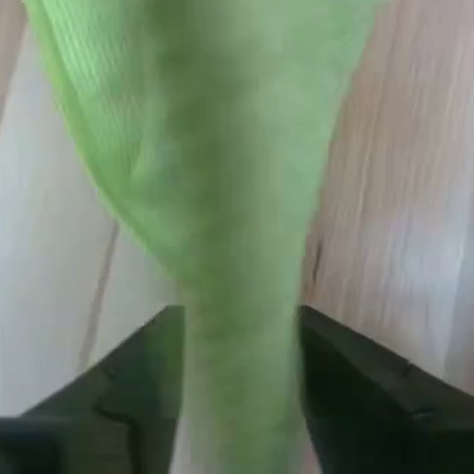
Needed: the hand-frame displacement taking the fingertips to the lime green microfiber towel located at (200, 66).
Left 0.9cm / up 5.6cm / forward 3.3cm

